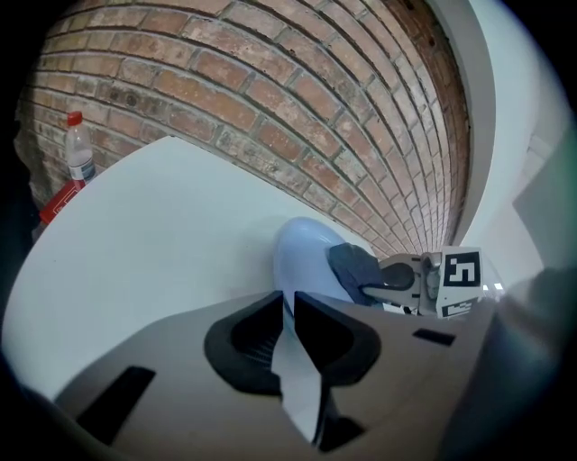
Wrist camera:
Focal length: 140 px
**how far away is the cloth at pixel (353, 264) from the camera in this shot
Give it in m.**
About 0.23 metres

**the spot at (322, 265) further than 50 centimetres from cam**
No

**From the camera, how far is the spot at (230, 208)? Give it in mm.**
About 210 millimetres

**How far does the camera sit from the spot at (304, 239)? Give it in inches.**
About 9 inches

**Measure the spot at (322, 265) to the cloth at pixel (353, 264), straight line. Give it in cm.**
About 6 centimetres

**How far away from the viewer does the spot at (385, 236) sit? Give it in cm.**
About 61 centimetres

